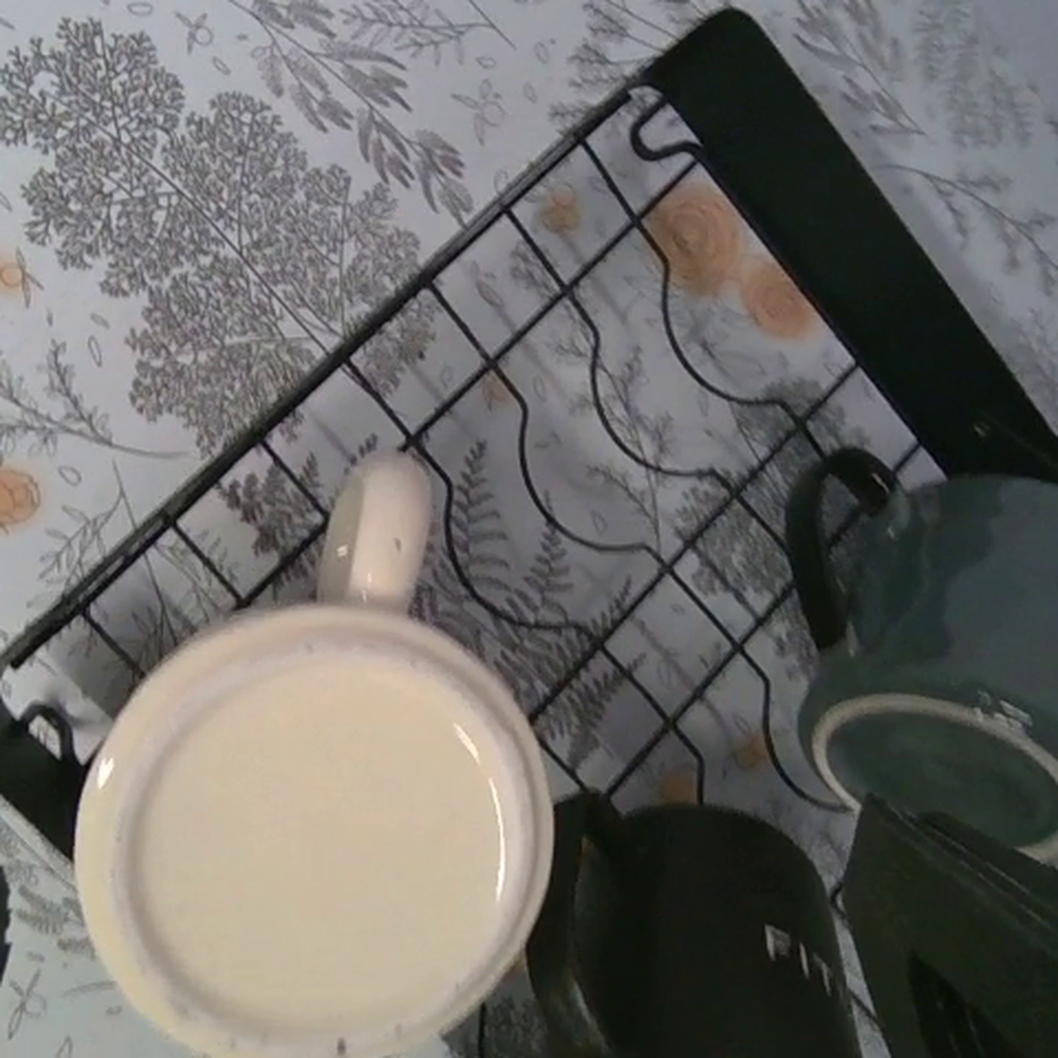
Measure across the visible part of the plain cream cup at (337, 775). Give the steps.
True span ≈ 9.7 cm
Opposite edges: (77, 883), (513, 703)
Span in the image = sqrt((513 - 77)^2 + (883 - 703)^2) = 472 px
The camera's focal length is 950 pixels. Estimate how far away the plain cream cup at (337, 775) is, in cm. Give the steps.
Depth = focal length * true span / span in the image = 950 * 9.7 / 472 = 19.5 cm
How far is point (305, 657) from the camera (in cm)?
19.7
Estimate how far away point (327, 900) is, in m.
0.199
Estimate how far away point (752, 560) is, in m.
0.347
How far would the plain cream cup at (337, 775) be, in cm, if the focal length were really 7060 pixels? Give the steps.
Depth = focal length * true span / span in the image = 7060 * 9.7 / 472 = 145.1 cm
